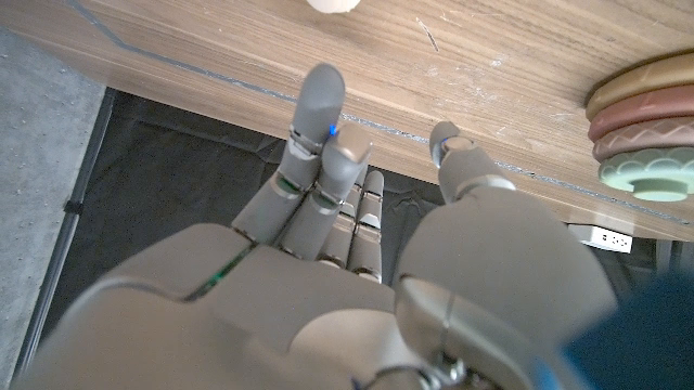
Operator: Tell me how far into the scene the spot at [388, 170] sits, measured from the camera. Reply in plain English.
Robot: The depth is 65.1 cm.
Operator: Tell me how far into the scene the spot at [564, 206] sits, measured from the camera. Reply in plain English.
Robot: The depth is 57.2 cm.
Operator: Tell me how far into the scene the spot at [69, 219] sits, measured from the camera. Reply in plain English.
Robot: The depth is 54.7 cm.
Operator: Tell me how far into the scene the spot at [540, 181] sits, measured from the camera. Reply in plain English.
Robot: The depth is 44.9 cm.
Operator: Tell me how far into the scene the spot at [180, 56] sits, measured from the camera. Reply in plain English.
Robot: The depth is 32.5 cm.
